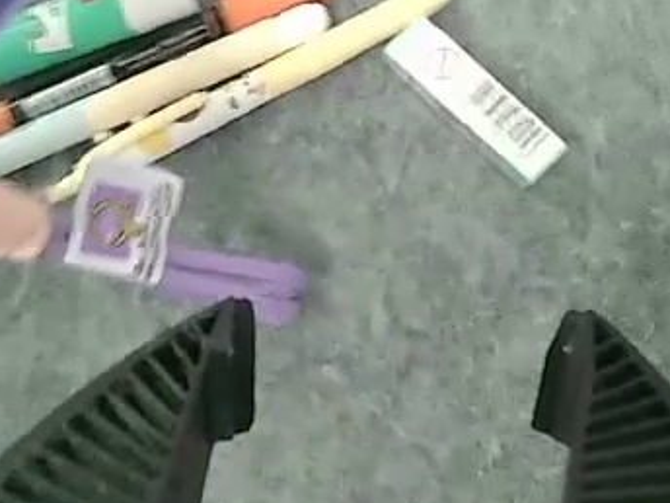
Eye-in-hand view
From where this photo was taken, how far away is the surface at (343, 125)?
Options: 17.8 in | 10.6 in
10.6 in
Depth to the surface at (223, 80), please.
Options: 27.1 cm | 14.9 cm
27.1 cm
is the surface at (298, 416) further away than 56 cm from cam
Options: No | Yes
No
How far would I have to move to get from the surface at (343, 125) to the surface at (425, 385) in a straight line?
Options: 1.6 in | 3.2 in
3.2 in
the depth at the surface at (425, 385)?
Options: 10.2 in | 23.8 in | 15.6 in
10.2 in
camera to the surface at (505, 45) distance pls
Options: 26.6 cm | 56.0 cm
26.6 cm
